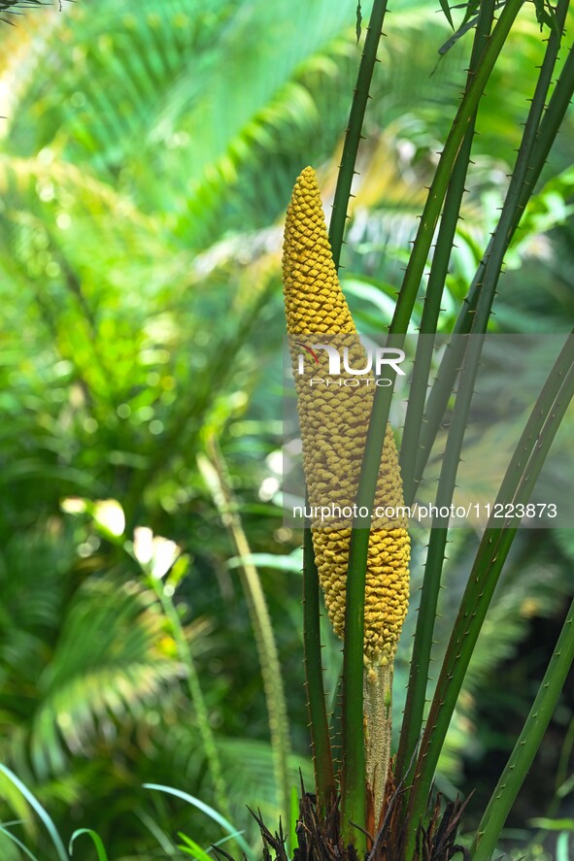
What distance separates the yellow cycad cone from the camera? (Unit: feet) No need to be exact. 4 ft
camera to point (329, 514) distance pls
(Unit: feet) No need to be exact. 4 ft
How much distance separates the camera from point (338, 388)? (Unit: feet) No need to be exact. 4 ft
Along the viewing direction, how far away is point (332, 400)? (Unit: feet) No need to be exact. 4 ft
